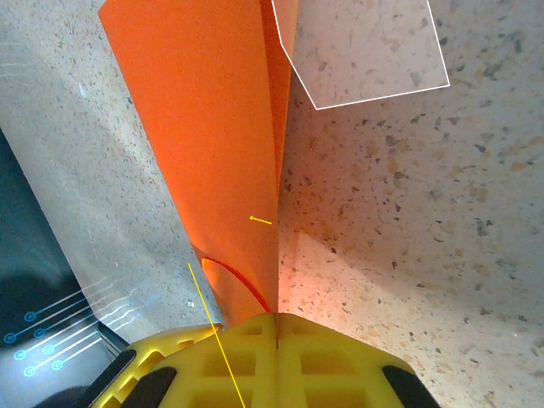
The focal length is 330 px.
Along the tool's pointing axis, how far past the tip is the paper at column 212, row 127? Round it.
5 centimetres.
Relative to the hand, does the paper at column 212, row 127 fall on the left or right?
Left.
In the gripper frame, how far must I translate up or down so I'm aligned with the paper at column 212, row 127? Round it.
Up by 5 centimetres.
